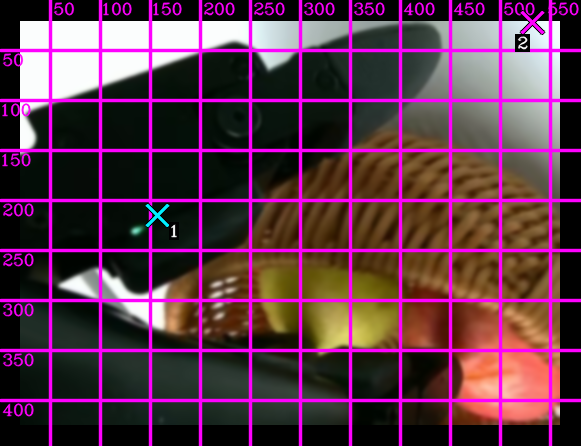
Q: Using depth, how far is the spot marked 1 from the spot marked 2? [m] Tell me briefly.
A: Close to 0.16 m.
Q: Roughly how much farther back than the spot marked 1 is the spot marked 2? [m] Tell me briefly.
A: Close to 0.10 m.
